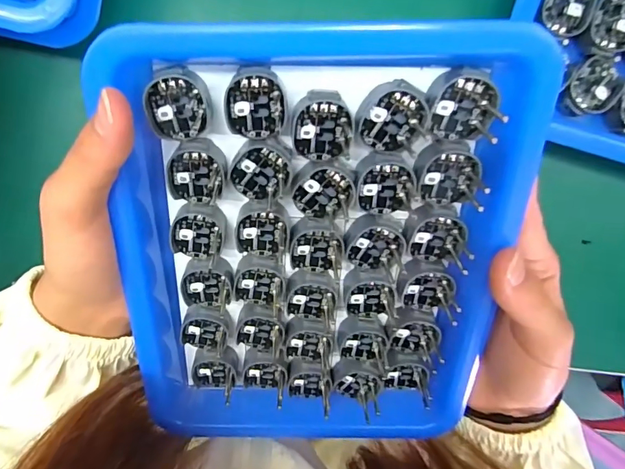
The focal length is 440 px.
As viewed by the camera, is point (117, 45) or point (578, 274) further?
point (578, 274)

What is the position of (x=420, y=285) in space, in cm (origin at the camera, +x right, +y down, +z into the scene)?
(5.3, 2.5, 22.9)

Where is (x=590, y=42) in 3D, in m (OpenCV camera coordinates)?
(0.137, -0.095, 0.234)

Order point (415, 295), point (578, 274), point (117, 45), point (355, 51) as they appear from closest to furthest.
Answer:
1. point (117, 45)
2. point (355, 51)
3. point (415, 295)
4. point (578, 274)

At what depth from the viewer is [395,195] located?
204 millimetres

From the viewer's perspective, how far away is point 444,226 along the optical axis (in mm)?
213

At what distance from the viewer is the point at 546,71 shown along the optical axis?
0.166 m

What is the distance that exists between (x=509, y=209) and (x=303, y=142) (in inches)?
3.56

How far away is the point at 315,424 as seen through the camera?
0.281 metres

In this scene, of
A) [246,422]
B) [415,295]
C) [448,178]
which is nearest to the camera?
[448,178]

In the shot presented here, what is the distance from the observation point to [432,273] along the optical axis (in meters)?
0.225

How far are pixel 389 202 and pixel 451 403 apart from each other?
12.5 cm

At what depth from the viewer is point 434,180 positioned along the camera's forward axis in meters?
0.200

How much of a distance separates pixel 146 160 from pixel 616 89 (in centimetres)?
23.5

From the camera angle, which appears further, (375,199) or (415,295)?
(415,295)

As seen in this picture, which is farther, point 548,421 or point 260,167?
point 548,421

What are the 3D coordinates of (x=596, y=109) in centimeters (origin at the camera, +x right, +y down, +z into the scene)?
(14.4, -6.4, 24.1)

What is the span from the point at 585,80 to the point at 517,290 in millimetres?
120

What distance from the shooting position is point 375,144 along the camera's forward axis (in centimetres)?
19.1

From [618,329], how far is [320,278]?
78.9cm

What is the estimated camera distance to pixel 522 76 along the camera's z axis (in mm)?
171

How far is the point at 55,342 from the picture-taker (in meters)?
0.208

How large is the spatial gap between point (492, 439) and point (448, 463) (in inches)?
1.18
